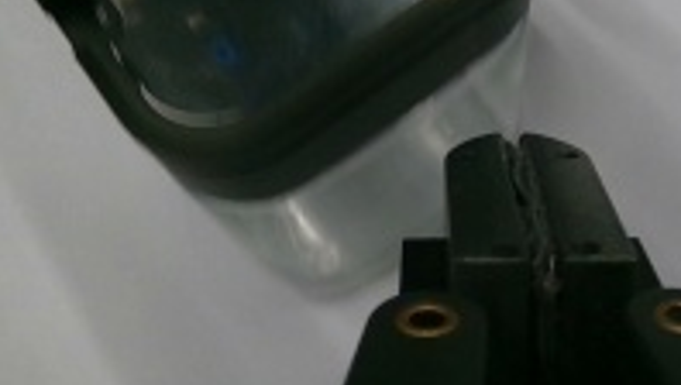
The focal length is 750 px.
Which is farther away in this picture, the point at 53,36 or the point at 541,252? Answer: The point at 53,36, by depth.
Tell me how far it is between the point at 541,252 and the point at 617,159. Report lengths in centimeters. Answer: Estimated: 11.6 cm.
What's the distance from my viewpoint to the point at 307,84? Report lengths in centimeters. Answer: About 11.0 cm from the camera.
Say the depth of the point at 617,159. Report lengths in centimeters. Answer: Somewhere near 18.4 cm.
Nearer to camera: the point at 355,1, or the point at 111,283? Answer: The closer one is the point at 355,1.
Could you tell me how far apart the point at 355,1 and the point at 307,84 really are? Report lengths in centimeters. Answer: That's roughly 1.7 cm.
Estimate the true distance between the point at 142,12 and the point at 53,36. Report lengths in centimeters. Answer: Approximately 12.3 cm.
